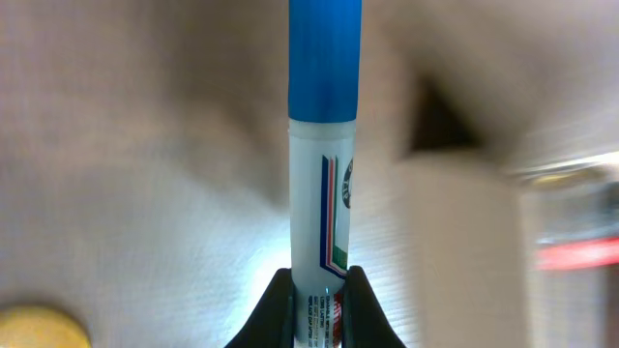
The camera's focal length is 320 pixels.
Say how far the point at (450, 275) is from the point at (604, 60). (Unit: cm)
19.3

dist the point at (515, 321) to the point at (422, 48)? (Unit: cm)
20.8

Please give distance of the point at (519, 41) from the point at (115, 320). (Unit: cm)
30.8

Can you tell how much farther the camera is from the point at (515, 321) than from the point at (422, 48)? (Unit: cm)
3.4

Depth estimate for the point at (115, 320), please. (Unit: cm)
17.5

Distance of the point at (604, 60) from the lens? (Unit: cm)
22.6

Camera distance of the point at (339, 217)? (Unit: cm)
7.1

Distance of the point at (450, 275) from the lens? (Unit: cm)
21.6

